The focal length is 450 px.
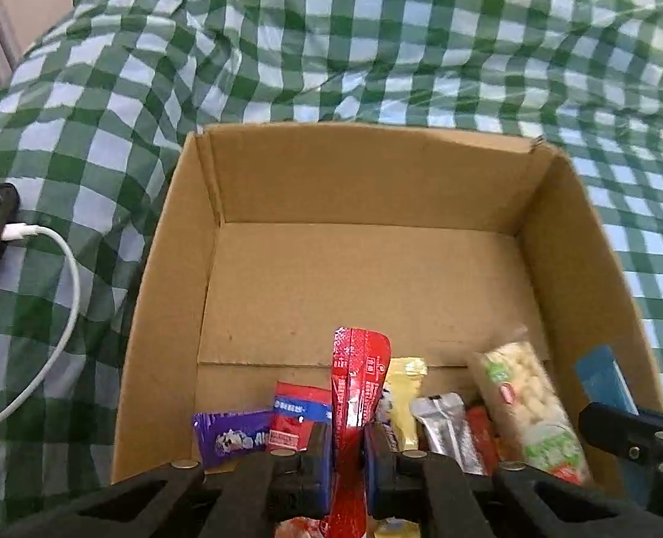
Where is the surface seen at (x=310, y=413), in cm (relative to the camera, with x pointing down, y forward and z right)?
(8.6, 26.1, -1.3)

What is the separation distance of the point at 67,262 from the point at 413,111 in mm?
427

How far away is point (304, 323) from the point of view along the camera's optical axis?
0.326m

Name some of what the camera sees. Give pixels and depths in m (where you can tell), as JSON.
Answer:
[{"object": "thin blue packet", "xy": [604, 382]}, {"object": "silver bar", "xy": [447, 434], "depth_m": 0.242}, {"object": "purple packet", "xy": [229, 442], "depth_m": 0.257}, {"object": "red snack stick", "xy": [358, 385], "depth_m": 0.151}, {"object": "peanut bar", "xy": [532, 403], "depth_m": 0.247}, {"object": "white cable", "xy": [74, 294]}]

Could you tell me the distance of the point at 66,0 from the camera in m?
0.635

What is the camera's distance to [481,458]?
244mm

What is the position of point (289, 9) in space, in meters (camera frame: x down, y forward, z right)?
(-0.319, 0.484, -0.053)

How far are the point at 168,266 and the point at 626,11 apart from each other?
0.630m

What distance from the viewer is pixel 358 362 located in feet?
0.510

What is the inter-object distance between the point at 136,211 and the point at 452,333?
0.260 m

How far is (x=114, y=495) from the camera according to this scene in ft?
0.239

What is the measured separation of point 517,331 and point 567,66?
0.413 meters

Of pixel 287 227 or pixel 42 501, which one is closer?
pixel 42 501

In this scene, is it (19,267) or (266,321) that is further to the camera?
(266,321)

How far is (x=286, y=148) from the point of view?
12.58 inches

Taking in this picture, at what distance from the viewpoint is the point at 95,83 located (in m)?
0.324

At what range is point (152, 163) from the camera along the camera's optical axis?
34.7cm

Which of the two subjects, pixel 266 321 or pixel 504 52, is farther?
pixel 504 52
